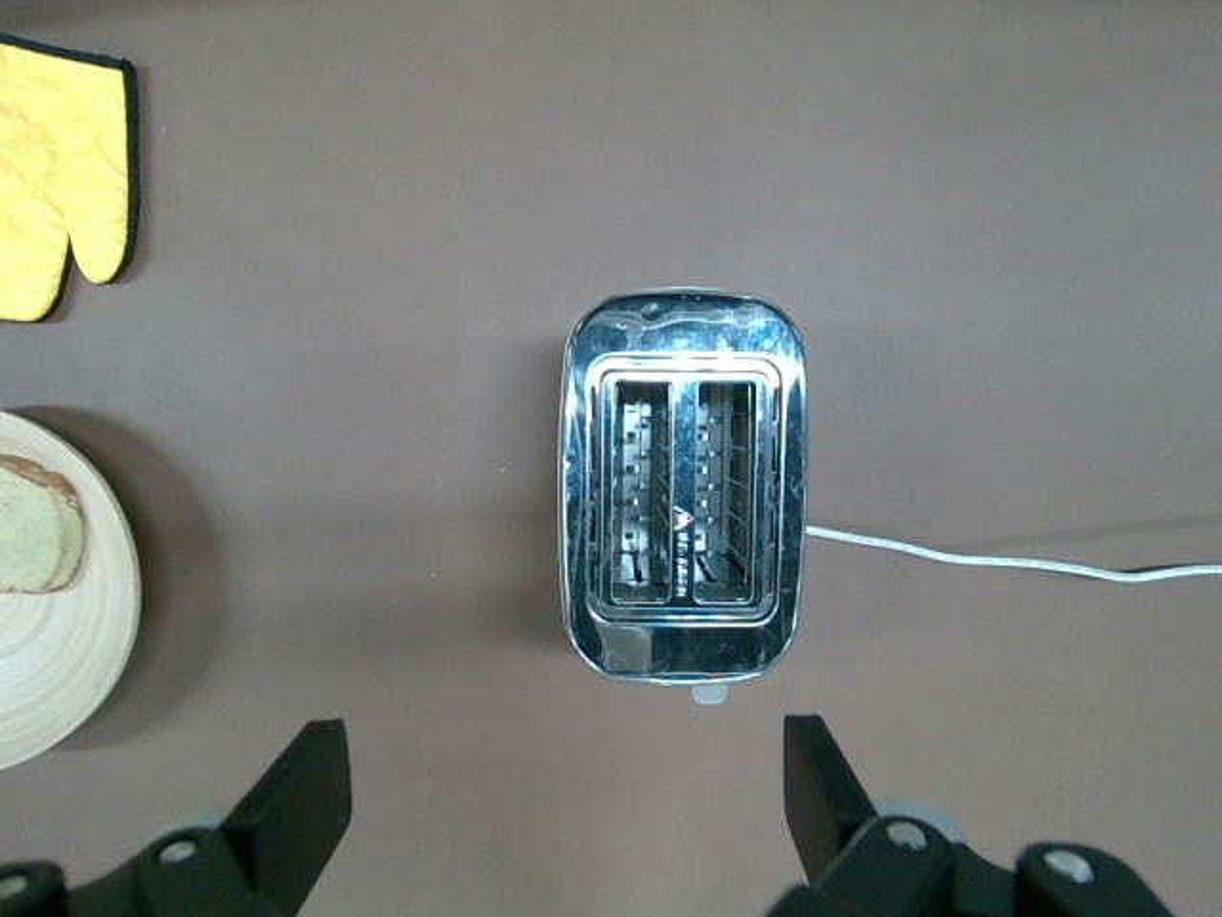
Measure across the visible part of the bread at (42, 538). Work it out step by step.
True size ≈ 10.7 cm
Endpoints: (42, 467), (42, 593)
Size in pixels = 593 − 467 = 126 px
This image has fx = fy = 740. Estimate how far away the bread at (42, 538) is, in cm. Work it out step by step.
Distance = focal length × true size / size in pixels = 740 × 10.7 / 126 = 62.8 cm
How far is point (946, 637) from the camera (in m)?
0.648
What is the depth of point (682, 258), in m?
0.626
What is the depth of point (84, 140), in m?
0.607
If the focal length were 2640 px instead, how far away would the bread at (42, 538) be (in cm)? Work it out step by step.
Distance = focal length × true size / size in pixels = 2640 × 10.7 / 126 = 224.2 cm
